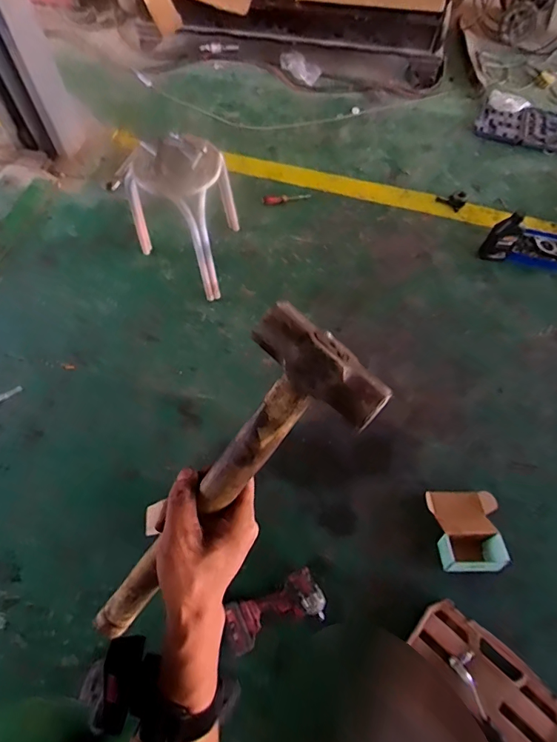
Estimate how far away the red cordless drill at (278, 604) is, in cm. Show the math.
Edge pixels: (222, 637), (323, 592)
Actual size across the line of sight ≈ 31.4 cm
Size in the image = √((323 - 222)² + (637 - 592)²) = 111 px
Focal length ≈ 430 px
Distance from the camera = focal length × actual size / size in the image = 430 × 31.4 / 111 = 121.6 cm
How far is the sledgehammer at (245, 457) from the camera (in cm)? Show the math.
Edge pixels: (353, 352), (93, 624)
Actual size across the line of sight ≈ 32.2 cm
Size in the image = √((353 - 93)² + (624 - 352)²) = 376 px
Distance from the camera = focal length × actual size / size in the image = 430 × 32.2 / 376 = 36.8 cm
